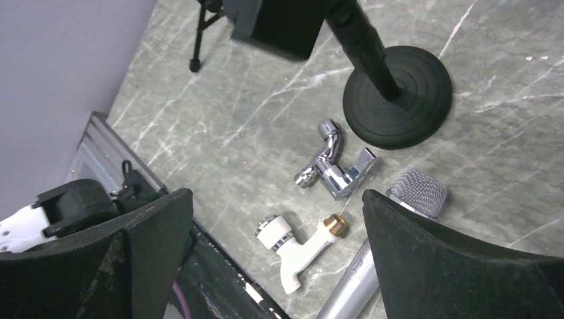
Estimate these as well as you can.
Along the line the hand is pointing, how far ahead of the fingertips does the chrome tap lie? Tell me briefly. 9.3 cm ahead.
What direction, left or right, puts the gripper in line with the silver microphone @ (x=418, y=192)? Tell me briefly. My answer: right.
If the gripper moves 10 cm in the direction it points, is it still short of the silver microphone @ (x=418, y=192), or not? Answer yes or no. no
